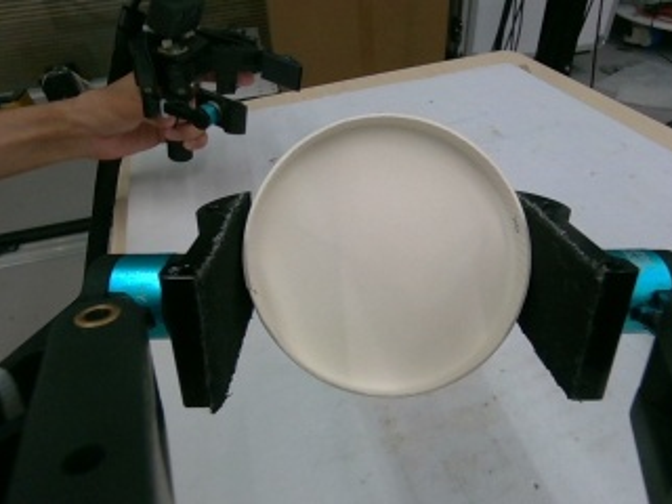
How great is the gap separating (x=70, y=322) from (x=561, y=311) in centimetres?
8.4

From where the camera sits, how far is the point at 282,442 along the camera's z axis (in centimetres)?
24.5

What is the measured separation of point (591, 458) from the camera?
0.222 meters

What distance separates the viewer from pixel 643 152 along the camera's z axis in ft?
1.389

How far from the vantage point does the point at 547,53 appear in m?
1.361

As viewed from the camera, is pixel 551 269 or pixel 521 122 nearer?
pixel 551 269

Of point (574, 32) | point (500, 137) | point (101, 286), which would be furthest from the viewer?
point (574, 32)

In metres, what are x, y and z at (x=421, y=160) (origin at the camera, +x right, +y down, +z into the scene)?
(0.018, -0.020, 0.098)

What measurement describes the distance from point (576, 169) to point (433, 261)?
1.247ft

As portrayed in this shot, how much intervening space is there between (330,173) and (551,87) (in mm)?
550

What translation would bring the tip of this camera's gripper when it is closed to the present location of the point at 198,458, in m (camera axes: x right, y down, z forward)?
(-0.084, 0.102, 0.131)

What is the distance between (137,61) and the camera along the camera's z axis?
0.345m

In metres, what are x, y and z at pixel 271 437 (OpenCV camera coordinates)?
(-0.035, 0.101, 0.248)

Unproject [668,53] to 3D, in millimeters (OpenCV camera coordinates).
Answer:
(1634, -974, 2205)

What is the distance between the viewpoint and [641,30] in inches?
87.33

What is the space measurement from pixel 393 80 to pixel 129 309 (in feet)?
2.030

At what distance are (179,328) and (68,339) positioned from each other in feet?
0.056

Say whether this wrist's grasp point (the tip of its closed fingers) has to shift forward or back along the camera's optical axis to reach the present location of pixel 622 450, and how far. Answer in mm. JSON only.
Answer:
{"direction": "forward", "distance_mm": 111}

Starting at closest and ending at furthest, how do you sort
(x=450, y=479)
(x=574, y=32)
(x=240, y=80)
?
(x=450, y=479), (x=240, y=80), (x=574, y=32)

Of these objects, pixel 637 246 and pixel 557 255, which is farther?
pixel 637 246

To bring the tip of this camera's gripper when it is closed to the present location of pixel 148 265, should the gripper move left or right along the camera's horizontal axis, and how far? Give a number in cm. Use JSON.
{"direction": "left", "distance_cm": 4.5}

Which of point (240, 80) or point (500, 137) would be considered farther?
point (500, 137)

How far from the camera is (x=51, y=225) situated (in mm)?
1249

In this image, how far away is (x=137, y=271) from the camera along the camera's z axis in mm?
84

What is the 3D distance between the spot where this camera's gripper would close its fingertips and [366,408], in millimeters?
163

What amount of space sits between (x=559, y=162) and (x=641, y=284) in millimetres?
384

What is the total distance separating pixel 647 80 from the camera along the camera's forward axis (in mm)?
2010
